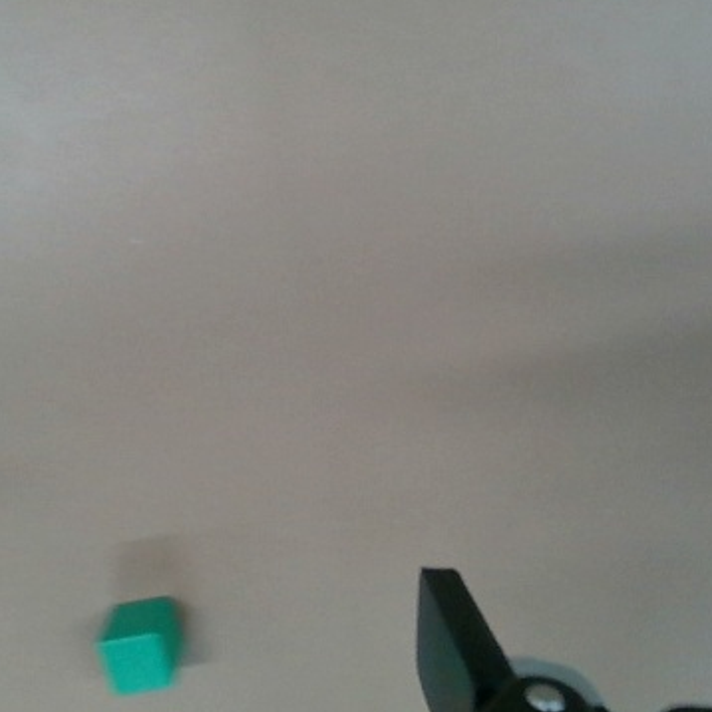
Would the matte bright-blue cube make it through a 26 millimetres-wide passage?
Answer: Nope.
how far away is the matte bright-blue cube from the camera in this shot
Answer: 580 millimetres.
